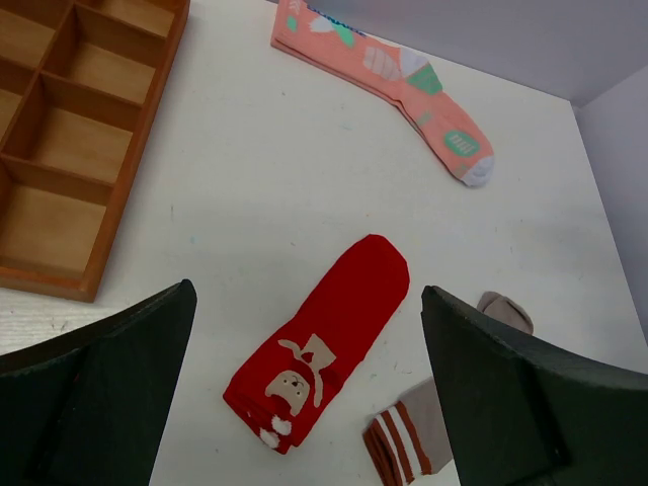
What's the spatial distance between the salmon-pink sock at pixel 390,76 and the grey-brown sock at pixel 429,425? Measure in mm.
452 mm
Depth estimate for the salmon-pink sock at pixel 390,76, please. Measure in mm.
554 mm
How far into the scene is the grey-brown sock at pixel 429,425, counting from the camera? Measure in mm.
426 mm
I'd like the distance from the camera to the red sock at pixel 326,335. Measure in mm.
403 mm
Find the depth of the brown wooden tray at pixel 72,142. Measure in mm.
364 mm
